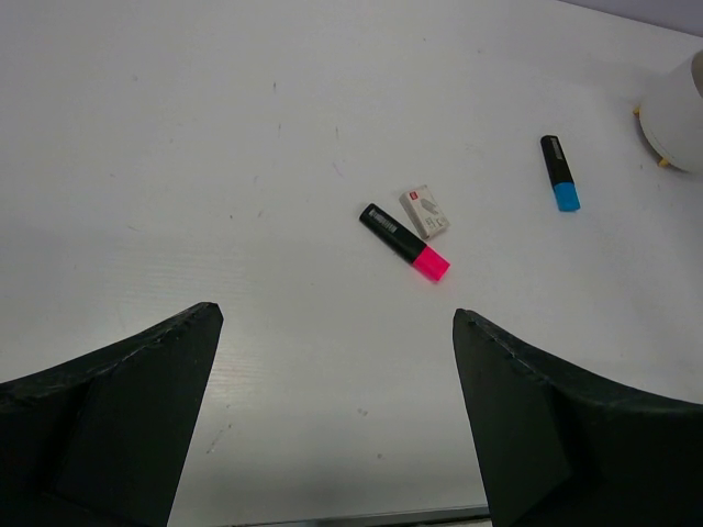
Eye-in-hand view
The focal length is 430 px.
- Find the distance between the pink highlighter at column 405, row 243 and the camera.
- Roughly 43.9 cm from the viewpoint.
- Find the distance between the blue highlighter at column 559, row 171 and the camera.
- Roughly 53.2 cm from the viewpoint.
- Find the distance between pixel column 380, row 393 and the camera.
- Roughly 39.8 cm from the viewpoint.
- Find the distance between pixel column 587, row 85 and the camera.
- Roughly 62.3 cm from the viewpoint.
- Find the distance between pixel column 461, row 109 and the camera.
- Roughly 54.1 cm from the viewpoint.
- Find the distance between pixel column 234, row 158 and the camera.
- Roughly 43.7 cm from the viewpoint.
